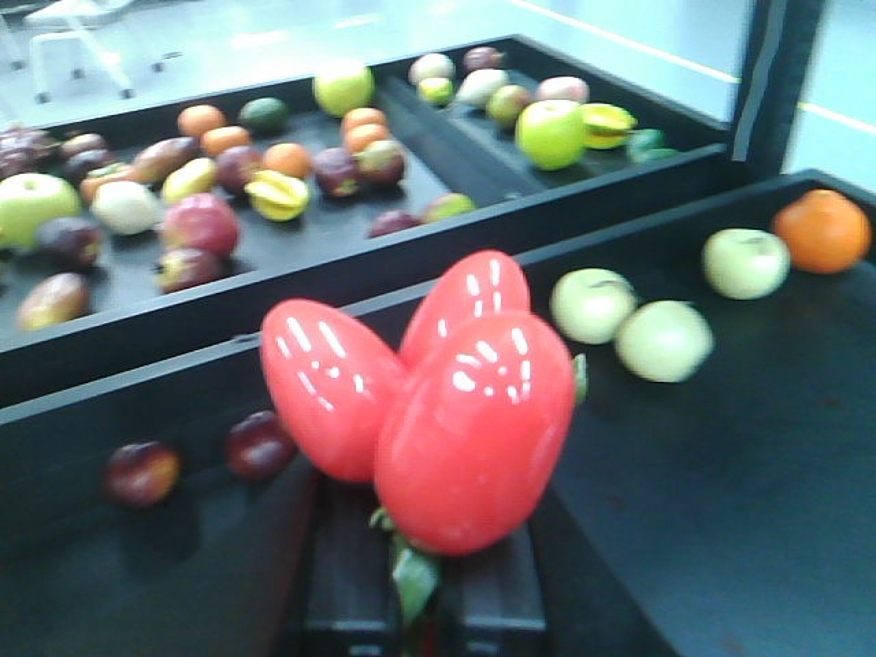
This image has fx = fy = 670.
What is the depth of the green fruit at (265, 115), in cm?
127.4
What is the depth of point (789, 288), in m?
0.802
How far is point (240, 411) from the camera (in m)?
0.717
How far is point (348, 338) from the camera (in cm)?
13.5
